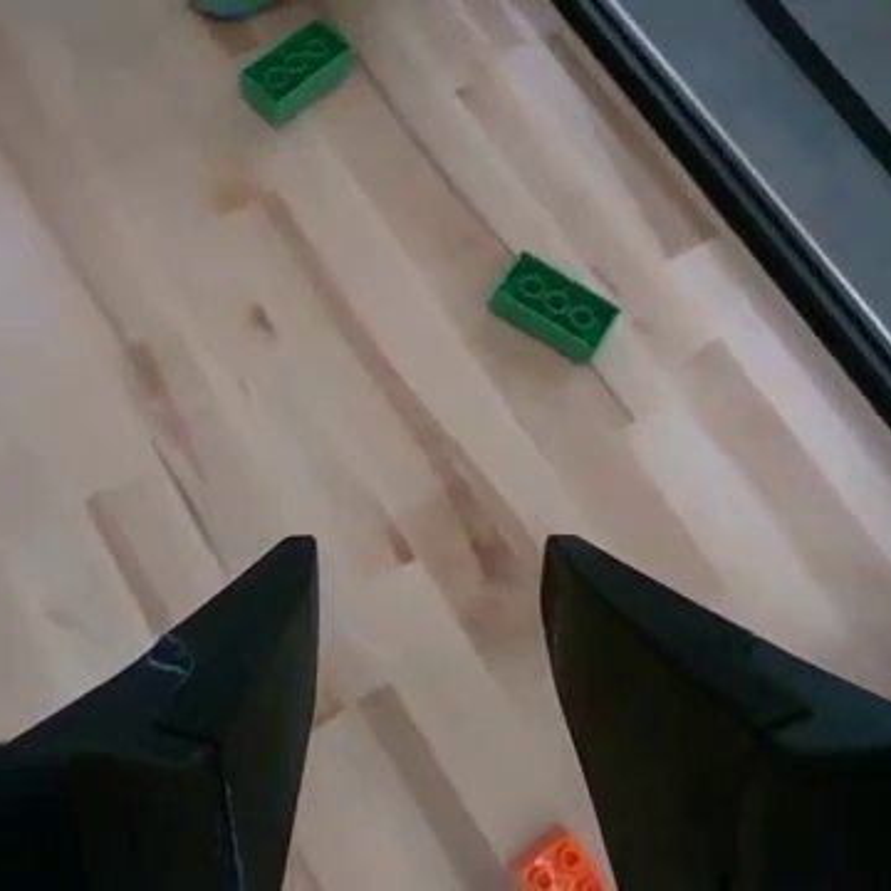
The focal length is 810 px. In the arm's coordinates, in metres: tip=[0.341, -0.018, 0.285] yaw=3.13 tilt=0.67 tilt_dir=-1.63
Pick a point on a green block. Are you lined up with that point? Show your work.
Green block: at (543, 300)
Where the gripper would land if it went straight down: (372, 664)
Error right in the image ~ 0.092 m
Error up in the image ~ 0.189 m
Image right, in the arm's axes = (cos(yaw), sin(yaw)) = (cos(3.13), sin(3.13)) = (-1.000, 0.012)
Image up, in the arm's axes = (-sin(yaw), cos(yaw)) = (-0.012, -1.000)
Move = error right * image right + error up * image up = 0.092 * (-1.000, 0.012) + 0.189 * (-0.012, -1.000) = (-0.094, -0.188) m
New position = tip + move = (0.341, -0.018) + (-0.094, -0.188) = (0.247, -0.206) m
Length of the move = sqrt((-0.094)**2 + (-0.188)**2) = 0.210 m
Lined up (within 0.02 m)? 0.210 >= 0.02, so no
